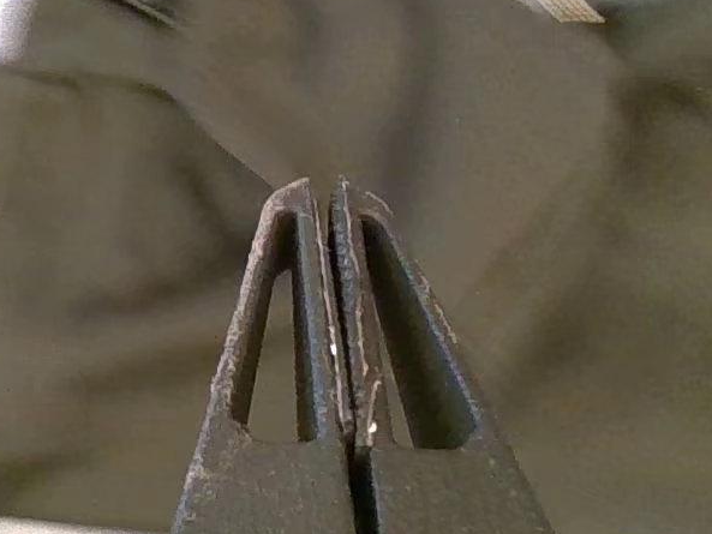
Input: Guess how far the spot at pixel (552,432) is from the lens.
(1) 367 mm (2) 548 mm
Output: (1)
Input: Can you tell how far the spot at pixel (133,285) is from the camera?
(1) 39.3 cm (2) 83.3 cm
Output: (1)
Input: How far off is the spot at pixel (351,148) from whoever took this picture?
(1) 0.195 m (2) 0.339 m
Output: (2)
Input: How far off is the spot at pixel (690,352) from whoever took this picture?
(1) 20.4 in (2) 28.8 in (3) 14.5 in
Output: (3)
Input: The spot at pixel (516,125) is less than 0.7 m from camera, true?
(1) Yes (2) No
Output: (1)
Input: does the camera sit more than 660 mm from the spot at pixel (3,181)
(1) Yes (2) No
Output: (2)
